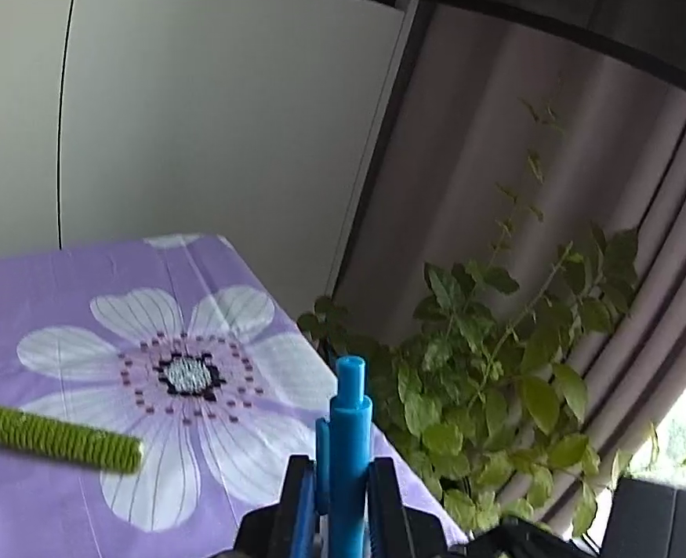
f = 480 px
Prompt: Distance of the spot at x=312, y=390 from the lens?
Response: 35.8 centimeters

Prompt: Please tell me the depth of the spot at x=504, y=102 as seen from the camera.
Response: 70.5 centimeters

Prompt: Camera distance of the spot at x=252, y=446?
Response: 29.9 centimeters

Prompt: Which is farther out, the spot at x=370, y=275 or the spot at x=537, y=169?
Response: the spot at x=370, y=275

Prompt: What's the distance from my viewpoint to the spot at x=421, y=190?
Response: 88.9 centimeters

